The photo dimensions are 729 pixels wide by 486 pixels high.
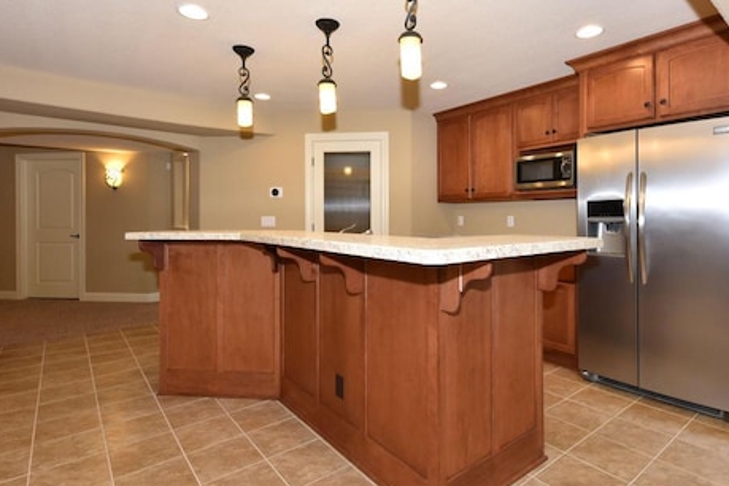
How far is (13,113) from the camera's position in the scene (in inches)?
155

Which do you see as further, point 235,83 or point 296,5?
point 235,83

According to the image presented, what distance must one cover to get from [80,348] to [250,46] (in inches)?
128

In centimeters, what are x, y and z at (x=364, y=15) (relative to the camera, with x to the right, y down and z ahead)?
(0, -132, 244)

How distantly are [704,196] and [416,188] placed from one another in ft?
8.97

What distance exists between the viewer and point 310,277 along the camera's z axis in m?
2.44

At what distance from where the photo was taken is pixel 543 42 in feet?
9.13

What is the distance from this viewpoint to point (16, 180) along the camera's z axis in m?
6.74

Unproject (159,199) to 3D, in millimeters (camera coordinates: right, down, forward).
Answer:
(-2970, -660, 6502)

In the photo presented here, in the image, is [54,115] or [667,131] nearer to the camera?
[667,131]

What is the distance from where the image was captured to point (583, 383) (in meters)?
3.22

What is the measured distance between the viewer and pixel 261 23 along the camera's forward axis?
2.58m

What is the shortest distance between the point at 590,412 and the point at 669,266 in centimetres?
103

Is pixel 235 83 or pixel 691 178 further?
pixel 235 83

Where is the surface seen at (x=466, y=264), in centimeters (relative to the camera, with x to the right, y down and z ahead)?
(39, 8, 167)

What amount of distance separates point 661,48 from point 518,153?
59.6 inches

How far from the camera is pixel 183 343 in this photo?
310cm

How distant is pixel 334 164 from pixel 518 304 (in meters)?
3.30

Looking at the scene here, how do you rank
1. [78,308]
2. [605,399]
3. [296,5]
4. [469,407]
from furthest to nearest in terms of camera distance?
1. [78,308]
2. [605,399]
3. [296,5]
4. [469,407]

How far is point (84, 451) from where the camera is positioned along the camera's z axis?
7.88 feet

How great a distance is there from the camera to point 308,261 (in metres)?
2.45

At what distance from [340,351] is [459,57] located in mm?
2256

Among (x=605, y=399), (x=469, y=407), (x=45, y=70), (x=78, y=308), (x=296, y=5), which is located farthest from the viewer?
(x=78, y=308)
